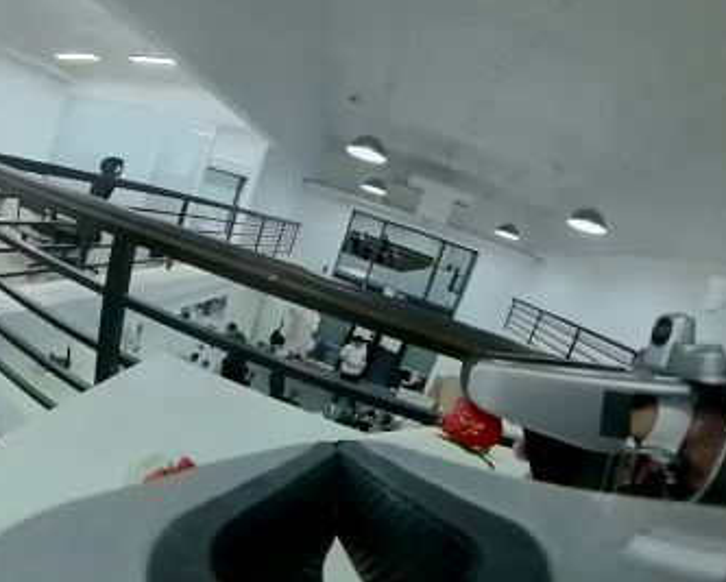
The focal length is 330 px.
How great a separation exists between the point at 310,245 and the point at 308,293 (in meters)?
7.883

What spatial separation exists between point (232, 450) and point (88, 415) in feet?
0.754

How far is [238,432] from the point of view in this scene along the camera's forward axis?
0.511 metres

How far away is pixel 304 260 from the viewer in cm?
849.0

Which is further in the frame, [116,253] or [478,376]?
[116,253]

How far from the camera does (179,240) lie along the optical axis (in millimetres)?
719

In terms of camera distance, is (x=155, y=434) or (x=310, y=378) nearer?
(x=155, y=434)

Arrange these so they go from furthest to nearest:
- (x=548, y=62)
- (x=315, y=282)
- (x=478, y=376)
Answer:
(x=548, y=62), (x=315, y=282), (x=478, y=376)

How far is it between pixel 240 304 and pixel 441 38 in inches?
293.04

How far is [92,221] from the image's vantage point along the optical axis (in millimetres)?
726

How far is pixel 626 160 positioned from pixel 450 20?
307.1cm

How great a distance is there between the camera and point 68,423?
0.347 meters

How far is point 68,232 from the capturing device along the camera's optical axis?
2179mm

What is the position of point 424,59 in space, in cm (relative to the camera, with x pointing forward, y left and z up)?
(354.0, -79.0, 283.1)

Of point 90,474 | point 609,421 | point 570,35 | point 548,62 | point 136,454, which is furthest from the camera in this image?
point 548,62

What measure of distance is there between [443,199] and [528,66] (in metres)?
3.814

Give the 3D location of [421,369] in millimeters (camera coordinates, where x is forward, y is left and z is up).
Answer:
(9477, -1734, -2297)

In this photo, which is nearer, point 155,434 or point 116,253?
point 155,434

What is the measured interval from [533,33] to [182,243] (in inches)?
148.19

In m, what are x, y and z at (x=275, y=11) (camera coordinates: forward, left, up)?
(2.891, 0.907, 3.091)

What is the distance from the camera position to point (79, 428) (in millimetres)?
352

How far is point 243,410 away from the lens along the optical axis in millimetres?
572

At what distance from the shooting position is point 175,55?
7.170 ft
